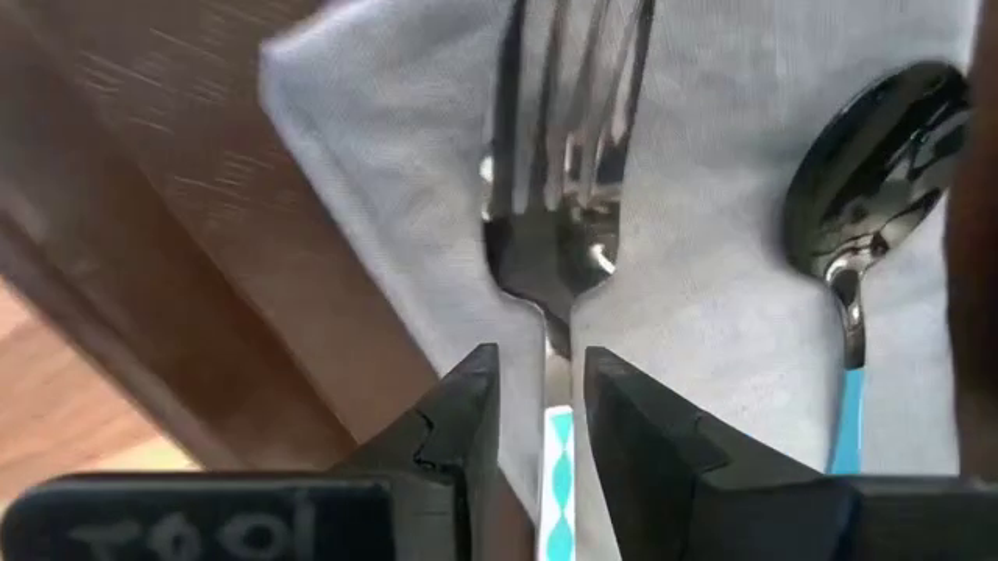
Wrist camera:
Prompt: In this photo, which way should my eyes move to go from the blue-handled spoon at (866,172) to the fork at (555,234), left or right?
Response: left

Prompt: Reading the image from right to left, which do you come to first, the fork at (555,234) or the blue-handled spoon at (866,172)?
Response: the blue-handled spoon

Prompt: To put the napkin at (704,312) at the image centre by sliding the object itself, should it move right or left?
Response: left

